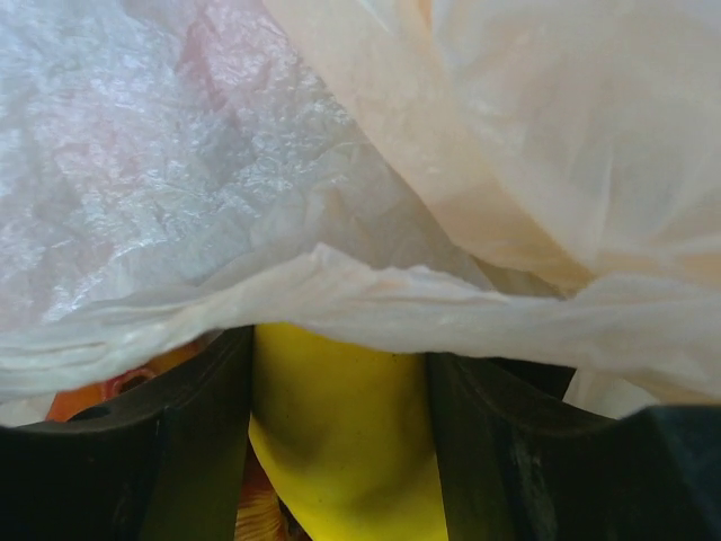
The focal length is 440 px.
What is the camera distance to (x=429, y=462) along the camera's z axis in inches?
4.96

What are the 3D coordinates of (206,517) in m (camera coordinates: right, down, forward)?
(-0.032, 0.050, 0.089)

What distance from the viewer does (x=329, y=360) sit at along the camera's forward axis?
4.68 inches

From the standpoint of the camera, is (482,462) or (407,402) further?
(407,402)

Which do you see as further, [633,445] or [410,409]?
[410,409]

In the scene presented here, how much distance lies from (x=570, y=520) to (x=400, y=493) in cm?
7.8

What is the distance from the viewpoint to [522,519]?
6.3 cm

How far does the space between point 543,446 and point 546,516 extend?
0.045ft

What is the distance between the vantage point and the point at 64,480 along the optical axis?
5.1cm

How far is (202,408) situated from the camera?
0.09 meters

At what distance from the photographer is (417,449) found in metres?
0.12

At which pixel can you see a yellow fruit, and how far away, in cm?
[338,428], 11.8 cm

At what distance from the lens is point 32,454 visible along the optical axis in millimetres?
45

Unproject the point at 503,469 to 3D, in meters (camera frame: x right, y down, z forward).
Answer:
(0.021, 0.029, 0.066)

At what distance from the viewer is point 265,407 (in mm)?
123

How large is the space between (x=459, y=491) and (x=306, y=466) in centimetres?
4.4

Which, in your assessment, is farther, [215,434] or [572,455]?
[215,434]

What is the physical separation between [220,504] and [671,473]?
90 mm
